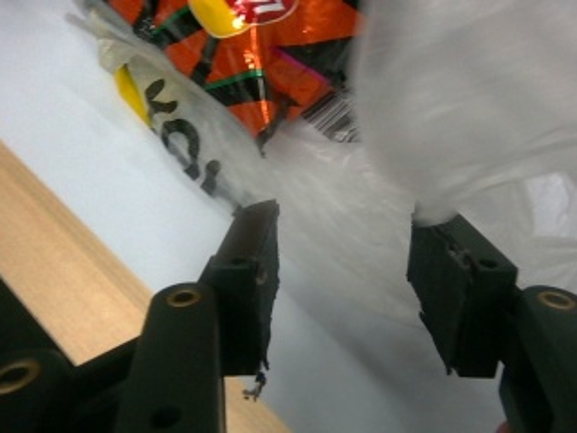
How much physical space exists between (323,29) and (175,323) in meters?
0.12

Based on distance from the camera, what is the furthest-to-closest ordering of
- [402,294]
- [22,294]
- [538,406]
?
[22,294] → [402,294] → [538,406]

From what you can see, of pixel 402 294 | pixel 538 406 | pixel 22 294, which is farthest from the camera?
pixel 22 294

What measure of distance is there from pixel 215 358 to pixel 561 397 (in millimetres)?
47

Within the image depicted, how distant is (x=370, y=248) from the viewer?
136mm

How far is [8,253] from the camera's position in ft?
0.56

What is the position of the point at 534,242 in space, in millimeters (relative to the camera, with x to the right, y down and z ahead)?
(89, 9, 136)

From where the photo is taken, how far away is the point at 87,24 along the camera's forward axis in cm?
22.4

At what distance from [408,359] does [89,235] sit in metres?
0.14

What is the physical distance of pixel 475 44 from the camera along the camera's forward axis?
17.8 centimetres

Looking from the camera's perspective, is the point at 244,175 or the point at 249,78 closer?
the point at 249,78

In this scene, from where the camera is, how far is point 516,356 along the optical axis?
6.6 cm

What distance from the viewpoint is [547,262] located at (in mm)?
132

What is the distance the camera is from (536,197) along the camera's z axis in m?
0.15

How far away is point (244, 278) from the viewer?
0.07 m

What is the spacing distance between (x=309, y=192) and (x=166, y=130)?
0.07 meters

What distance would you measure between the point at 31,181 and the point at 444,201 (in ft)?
0.60

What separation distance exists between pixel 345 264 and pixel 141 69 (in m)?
0.13

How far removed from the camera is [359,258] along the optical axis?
135 millimetres

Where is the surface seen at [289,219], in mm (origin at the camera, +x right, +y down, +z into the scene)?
(1, 1, 152)

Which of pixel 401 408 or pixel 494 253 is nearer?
pixel 494 253

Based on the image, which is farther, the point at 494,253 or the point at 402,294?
the point at 402,294

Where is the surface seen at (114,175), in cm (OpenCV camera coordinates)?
(-7.8, -1.8, 18.0)
